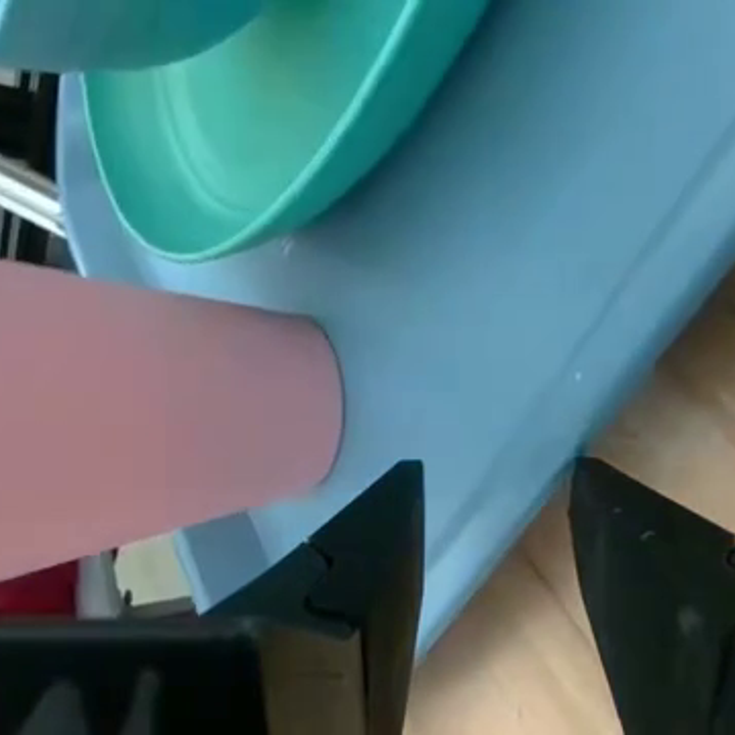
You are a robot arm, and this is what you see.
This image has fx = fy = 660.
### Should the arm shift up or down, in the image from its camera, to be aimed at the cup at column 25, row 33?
up

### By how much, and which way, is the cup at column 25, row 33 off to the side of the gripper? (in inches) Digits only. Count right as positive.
-4.0

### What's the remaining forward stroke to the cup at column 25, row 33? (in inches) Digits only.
2.6

